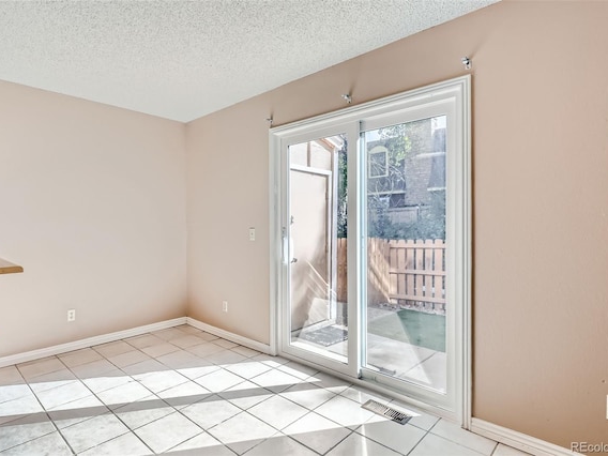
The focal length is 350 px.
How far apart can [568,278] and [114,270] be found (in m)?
3.94

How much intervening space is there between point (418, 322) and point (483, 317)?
48cm

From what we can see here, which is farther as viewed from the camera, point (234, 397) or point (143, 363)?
point (143, 363)

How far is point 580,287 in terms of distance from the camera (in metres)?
1.82

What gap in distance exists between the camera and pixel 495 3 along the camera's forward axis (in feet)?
6.76

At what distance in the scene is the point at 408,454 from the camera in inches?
76.2

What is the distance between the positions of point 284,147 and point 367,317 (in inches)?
67.5

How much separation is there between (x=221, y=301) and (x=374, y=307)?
1.91 meters

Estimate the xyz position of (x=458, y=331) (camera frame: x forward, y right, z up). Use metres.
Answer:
(2.21, 0.96, -0.64)

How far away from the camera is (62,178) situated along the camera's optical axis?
3.40 metres

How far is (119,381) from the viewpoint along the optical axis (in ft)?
9.18

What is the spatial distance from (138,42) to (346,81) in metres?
1.53

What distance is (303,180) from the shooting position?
3241 millimetres

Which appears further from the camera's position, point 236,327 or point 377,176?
point 236,327

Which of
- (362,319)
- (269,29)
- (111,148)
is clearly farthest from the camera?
(111,148)

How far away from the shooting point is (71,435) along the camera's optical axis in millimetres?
2090

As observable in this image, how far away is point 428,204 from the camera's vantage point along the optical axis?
2421mm

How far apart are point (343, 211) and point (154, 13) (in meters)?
1.85

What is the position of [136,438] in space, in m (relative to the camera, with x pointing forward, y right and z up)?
(2.07, -1.00, -1.25)

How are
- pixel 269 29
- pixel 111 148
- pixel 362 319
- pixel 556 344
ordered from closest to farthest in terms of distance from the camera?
pixel 556 344
pixel 269 29
pixel 362 319
pixel 111 148

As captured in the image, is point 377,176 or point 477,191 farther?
point 377,176

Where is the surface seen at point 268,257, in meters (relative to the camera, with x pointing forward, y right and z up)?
(3.42, -0.35, -0.29)

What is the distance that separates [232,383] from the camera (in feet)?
9.12
